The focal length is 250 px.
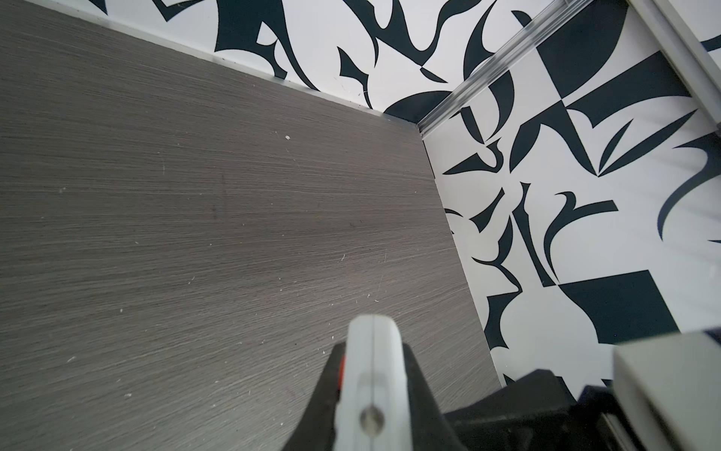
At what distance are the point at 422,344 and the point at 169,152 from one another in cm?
46.9

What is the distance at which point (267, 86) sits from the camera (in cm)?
43.9

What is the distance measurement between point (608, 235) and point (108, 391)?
71.3 cm

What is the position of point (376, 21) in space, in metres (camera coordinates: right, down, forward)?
(0.012, -0.322, 0.447)

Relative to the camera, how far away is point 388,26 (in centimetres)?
46.2

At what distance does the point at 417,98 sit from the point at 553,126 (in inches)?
12.09

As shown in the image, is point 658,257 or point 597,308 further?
point 597,308

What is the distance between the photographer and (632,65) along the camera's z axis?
0.431 m

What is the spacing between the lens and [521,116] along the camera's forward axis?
0.566 metres

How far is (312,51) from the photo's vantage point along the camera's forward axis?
0.464 m

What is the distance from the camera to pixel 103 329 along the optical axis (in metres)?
0.230

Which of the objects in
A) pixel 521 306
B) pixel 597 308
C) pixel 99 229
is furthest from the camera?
pixel 521 306

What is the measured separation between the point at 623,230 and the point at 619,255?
0.042 meters

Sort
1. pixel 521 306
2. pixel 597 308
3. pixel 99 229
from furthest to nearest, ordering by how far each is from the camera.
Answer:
pixel 521 306 > pixel 597 308 > pixel 99 229

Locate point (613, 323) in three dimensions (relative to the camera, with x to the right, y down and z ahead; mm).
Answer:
(441, 182, 455)

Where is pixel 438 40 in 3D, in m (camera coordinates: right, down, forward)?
(0.140, -0.334, 0.516)

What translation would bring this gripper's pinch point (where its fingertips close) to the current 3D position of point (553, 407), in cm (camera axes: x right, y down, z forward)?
(8.8, 3.4, 2.5)

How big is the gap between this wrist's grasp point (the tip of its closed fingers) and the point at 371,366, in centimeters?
3.9

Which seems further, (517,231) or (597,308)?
(517,231)

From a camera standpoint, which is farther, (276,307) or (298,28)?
(298,28)

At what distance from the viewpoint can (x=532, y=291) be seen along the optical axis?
0.554m

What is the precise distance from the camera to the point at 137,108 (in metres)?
0.307

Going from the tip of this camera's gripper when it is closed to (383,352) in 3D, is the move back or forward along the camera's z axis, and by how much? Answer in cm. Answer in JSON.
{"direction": "back", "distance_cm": 3.2}

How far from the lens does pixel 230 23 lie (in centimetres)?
38.6

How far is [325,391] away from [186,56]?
1.554 feet

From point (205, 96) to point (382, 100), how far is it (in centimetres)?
38.9

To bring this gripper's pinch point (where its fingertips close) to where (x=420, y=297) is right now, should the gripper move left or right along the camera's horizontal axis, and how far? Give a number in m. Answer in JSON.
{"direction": "right", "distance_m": 0.100}
